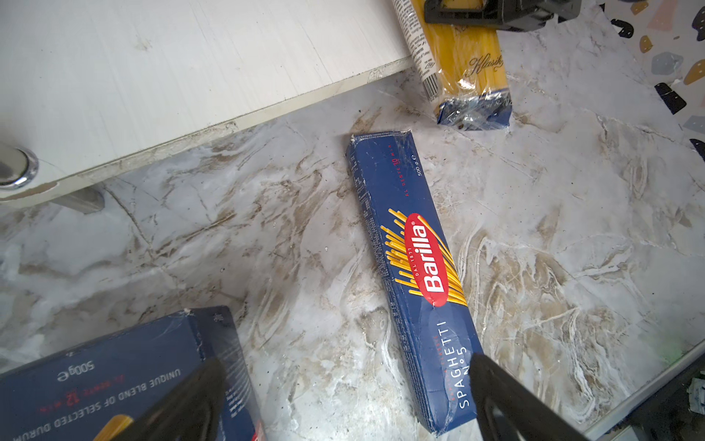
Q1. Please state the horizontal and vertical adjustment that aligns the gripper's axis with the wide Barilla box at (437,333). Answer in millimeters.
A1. right by 78 mm, down by 87 mm

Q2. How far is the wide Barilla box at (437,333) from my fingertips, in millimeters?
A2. ~149 mm

